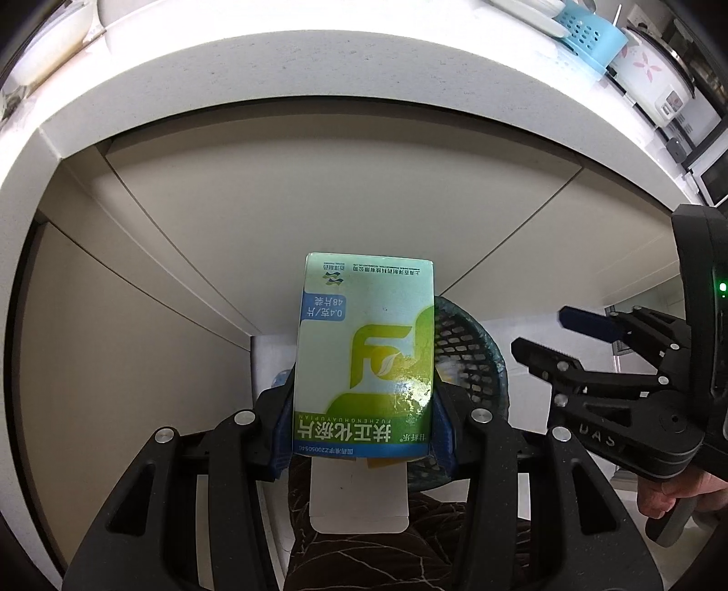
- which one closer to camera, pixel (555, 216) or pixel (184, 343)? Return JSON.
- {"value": "pixel (555, 216)"}
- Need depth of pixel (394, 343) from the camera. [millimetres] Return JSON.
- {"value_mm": 93}
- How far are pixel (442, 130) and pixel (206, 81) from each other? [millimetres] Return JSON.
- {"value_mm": 142}
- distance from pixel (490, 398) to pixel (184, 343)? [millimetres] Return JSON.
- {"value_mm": 461}
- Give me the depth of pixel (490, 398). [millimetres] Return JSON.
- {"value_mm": 375}
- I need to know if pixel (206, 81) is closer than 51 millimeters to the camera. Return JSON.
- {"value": false}
